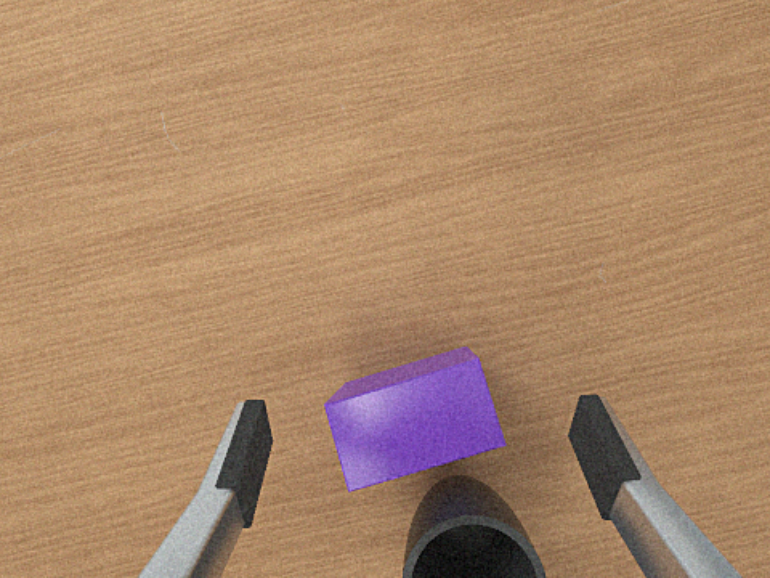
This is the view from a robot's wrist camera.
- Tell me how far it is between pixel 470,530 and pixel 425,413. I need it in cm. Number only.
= 9.4
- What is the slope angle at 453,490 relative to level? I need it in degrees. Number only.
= 84
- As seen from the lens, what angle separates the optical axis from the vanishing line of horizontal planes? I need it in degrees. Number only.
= 85
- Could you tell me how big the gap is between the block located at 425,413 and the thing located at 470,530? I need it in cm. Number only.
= 1.9
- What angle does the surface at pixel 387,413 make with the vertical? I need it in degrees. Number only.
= 90
